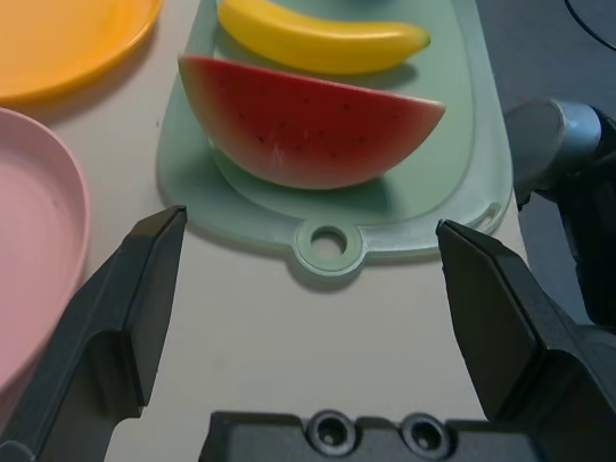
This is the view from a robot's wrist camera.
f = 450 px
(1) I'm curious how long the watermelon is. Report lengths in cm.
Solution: Roughly 10.2 centimeters.
